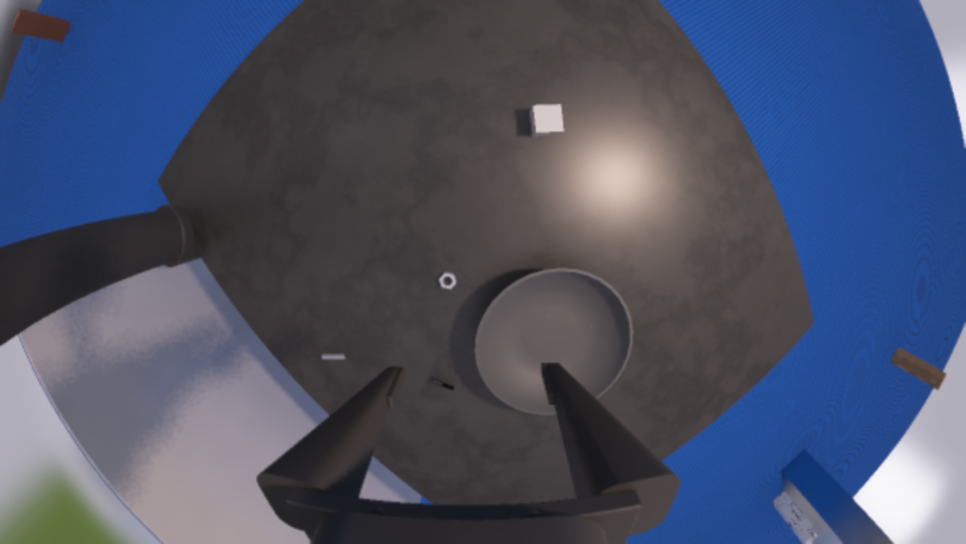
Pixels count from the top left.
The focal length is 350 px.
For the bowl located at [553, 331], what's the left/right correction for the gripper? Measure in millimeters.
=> Right: 82 mm
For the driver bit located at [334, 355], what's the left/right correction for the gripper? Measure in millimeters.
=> Left: 181 mm
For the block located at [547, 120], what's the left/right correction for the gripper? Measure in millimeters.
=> Right: 64 mm
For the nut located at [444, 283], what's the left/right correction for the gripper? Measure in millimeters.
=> Left: 40 mm
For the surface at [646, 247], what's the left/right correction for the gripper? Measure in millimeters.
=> Right: 189 mm
